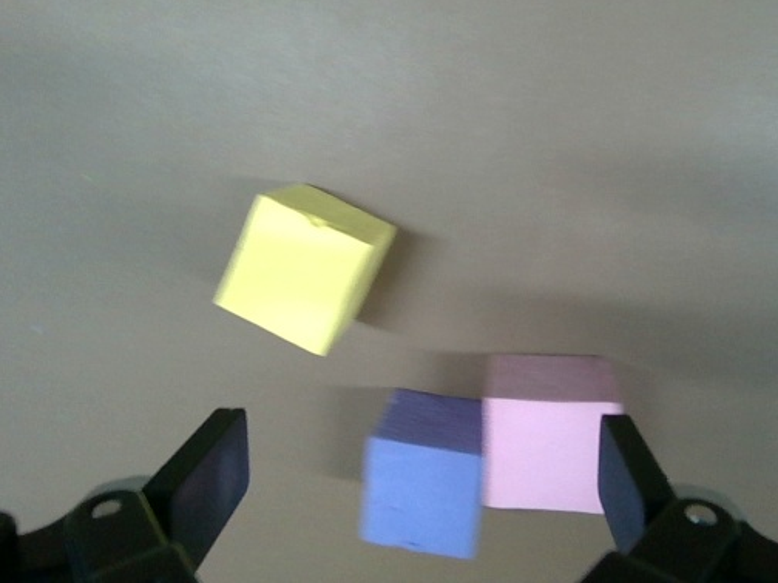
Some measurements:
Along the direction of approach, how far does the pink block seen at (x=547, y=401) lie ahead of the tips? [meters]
Around 0.126 m.
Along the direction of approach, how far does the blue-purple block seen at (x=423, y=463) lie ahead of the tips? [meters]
Around 0.135 m.
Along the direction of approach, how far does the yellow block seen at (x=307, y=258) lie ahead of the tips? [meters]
Around 0.128 m.
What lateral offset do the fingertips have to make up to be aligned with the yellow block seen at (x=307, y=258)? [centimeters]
Left by 6.4 cm.
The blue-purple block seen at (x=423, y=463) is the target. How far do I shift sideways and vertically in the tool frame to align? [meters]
Left by 0.009 m, down by 0.075 m.
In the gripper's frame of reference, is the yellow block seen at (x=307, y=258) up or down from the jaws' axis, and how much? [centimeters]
Up by 3.2 cm.
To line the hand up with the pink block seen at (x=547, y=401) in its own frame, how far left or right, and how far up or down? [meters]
Right by 0.052 m, down by 0.039 m.
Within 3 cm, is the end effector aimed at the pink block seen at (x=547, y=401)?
No.
